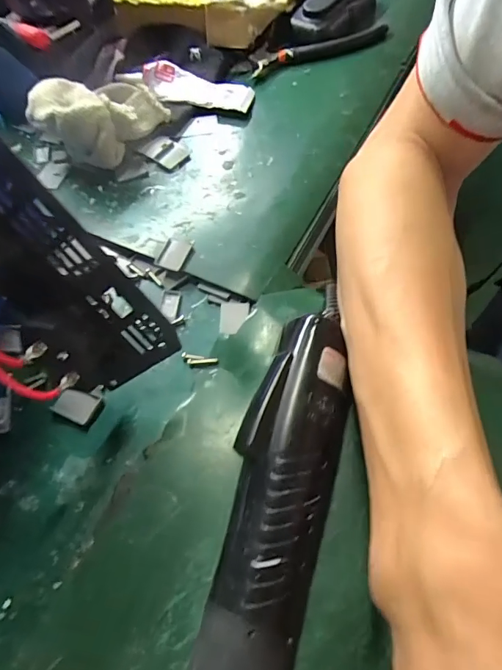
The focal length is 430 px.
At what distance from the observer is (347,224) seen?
23.3 cm

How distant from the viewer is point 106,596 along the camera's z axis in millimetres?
192

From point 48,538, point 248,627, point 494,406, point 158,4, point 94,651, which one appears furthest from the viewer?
point 158,4

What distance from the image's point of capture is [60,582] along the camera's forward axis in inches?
7.77

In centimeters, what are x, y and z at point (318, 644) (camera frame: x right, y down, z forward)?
(2.9, 13.1, 18.1)

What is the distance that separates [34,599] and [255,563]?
109 mm

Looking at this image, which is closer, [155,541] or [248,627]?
[248,627]

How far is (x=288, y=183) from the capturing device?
312 mm

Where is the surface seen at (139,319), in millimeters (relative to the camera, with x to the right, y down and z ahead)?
(-56, -8, 214)

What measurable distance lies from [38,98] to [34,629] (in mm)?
311

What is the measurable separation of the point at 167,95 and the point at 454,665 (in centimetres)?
39.9

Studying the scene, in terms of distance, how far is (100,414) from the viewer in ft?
0.78

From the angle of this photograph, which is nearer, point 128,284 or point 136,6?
point 128,284

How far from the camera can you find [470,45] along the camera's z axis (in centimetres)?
18.8

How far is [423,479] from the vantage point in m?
0.14

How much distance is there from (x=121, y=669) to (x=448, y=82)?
296 mm

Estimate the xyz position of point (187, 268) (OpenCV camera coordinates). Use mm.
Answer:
(-41, -43, 276)

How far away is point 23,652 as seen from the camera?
184 mm

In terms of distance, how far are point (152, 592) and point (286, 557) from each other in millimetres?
69

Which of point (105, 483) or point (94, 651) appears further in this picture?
point (105, 483)

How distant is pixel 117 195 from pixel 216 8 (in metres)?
0.19

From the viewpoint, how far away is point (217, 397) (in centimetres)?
23.9

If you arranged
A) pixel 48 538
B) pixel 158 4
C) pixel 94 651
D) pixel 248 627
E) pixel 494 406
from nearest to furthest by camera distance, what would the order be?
1. pixel 248 627
2. pixel 94 651
3. pixel 48 538
4. pixel 494 406
5. pixel 158 4
